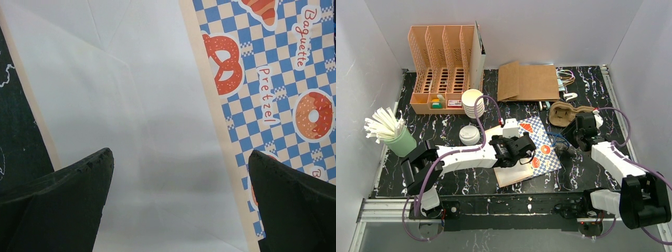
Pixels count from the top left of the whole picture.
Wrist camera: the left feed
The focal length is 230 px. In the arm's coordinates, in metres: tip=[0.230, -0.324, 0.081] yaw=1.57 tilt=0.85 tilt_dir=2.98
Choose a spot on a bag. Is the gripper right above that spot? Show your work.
Bag: at (280, 79)
Where the gripper would land: (169, 145)
Gap right in the picture ≈ 0.103 m
Gap up in the picture ≈ 0.062 m
Picture right, in the arm's axes = (cos(yaw), sin(yaw)) = (cos(1.57), sin(1.57)) = (0.001, 1.000)
Picture up, in the arm's axes = (-sin(yaw), cos(yaw)) = (-1.000, 0.001)
Move = gap right · picture right + gap up · picture up = 0.103 · (0.001, 1.000) + 0.062 · (-1.000, 0.001) = (-0.062, 0.103) m
Goal = tip + move = (0.230, -0.324) + (-0.062, 0.103) = (0.168, -0.221) m
Length of the move = √((-0.062)² + 0.103²) = 0.120 m
Lined up (within 0.02 m)? 0.120 ≥ 0.02, so no
